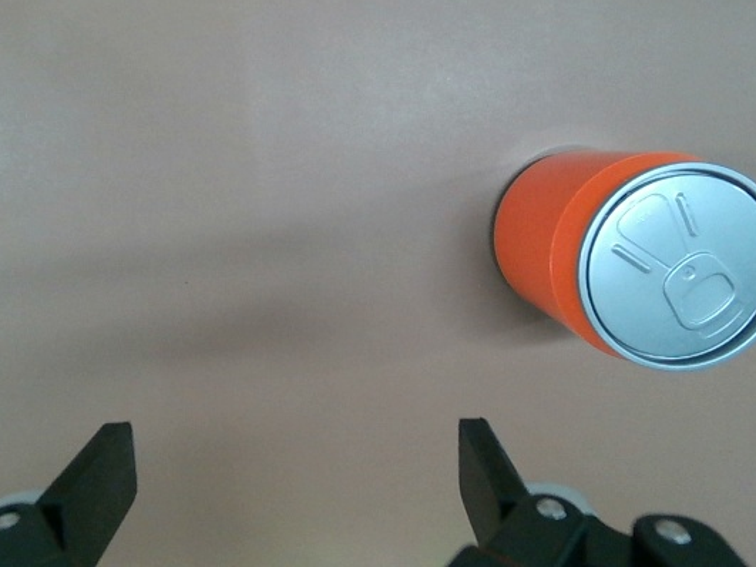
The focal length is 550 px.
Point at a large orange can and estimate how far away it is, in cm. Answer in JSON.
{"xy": [651, 252], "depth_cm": 42.2}
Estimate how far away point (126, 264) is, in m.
0.63
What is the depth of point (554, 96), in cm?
59.8
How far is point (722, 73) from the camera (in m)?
0.59
